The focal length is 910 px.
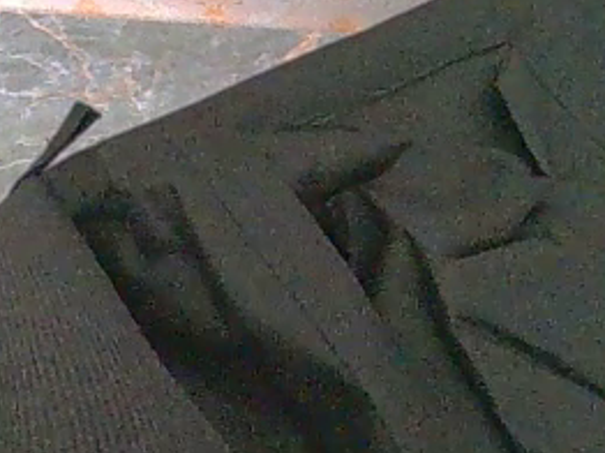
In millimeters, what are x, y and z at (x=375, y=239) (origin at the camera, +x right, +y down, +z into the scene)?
(29, 6, 370)

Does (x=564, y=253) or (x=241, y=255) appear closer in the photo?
(x=241, y=255)

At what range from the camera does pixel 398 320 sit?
1.131 feet

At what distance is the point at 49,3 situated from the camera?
506 mm

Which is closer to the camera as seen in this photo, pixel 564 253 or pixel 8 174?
pixel 564 253

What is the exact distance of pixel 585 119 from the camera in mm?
405

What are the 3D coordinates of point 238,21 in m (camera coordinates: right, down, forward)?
(-0.036, -0.110, 0.500)

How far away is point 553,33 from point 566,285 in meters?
0.128

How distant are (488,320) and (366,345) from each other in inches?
2.39

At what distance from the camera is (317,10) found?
486mm

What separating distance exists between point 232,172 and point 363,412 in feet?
0.357

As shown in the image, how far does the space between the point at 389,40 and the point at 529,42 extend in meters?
0.064

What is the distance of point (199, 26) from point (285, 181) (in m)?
0.170

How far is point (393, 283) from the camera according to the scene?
0.354m

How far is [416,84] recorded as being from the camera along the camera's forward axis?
1.339 feet

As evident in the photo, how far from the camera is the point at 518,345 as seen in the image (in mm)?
347

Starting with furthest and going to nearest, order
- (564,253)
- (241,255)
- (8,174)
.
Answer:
(8,174) → (564,253) → (241,255)

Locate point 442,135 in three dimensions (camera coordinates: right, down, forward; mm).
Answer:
(59, -38, 399)

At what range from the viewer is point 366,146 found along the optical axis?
38.6 centimetres

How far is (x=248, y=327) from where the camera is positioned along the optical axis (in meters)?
0.315

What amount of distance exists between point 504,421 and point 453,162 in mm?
116

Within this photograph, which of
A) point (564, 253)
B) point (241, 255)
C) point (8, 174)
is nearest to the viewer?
point (241, 255)
